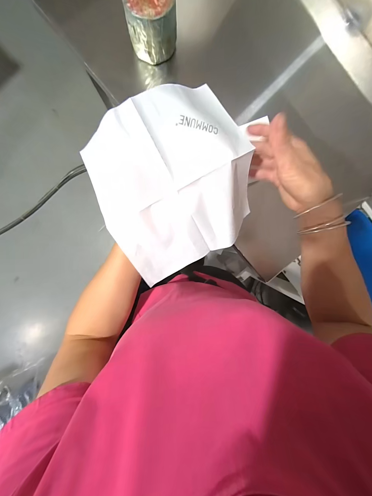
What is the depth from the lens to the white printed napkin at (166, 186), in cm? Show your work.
Edges: (138, 94), (218, 250)
Physical size across the view ≈ 24.2 cm
Apparent size = √((218 − 138)² + (250 − 94)²) = 175 px
Focal length ≈ 200 px
Distance from the camera = focal length × physical size ÷ apparent size = 200 × 24.2 ÷ 175 = 27.7 cm
